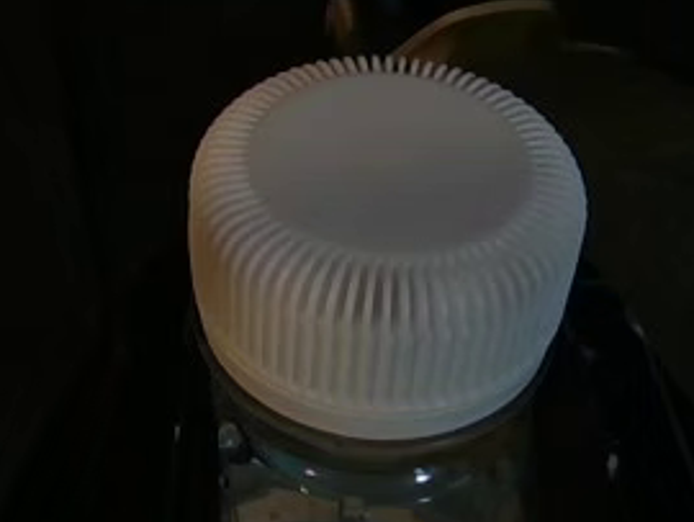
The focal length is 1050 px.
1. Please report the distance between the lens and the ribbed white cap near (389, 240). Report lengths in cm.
7.1
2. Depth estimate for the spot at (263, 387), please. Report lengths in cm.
7.5
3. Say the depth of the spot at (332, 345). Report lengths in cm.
7.1
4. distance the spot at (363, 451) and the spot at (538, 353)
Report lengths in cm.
1.4
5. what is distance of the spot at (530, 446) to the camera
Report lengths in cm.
8.0
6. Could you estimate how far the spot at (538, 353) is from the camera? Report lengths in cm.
7.7
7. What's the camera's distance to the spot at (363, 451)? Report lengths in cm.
7.7
